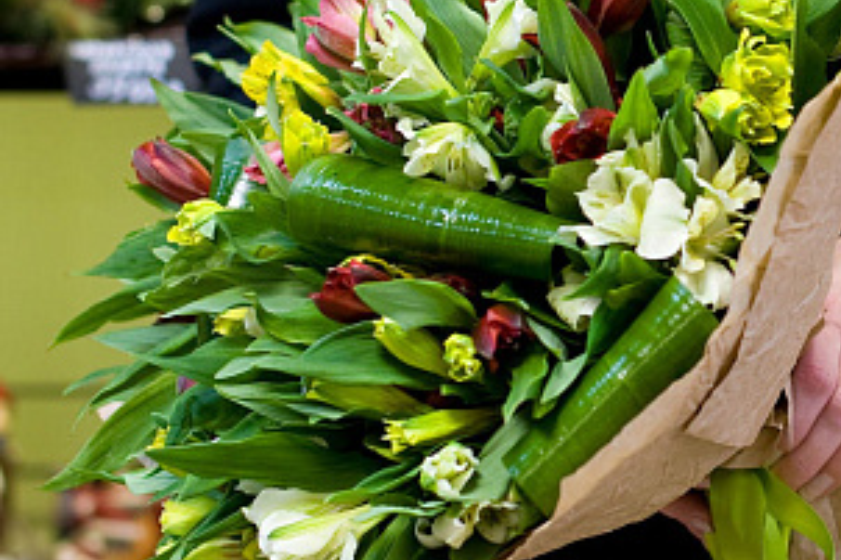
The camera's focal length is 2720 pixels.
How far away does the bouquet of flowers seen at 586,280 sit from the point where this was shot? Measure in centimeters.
122.1 centimeters, roughly.
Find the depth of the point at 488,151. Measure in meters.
1.254 meters from the camera.
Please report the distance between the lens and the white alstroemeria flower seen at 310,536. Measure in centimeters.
Approximately 121.9 centimeters.
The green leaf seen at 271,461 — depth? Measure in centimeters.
It's 124.5 centimeters away.
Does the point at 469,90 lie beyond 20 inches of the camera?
Yes
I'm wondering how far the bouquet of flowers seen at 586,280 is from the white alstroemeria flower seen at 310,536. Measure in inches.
Roughly 6.6 inches.
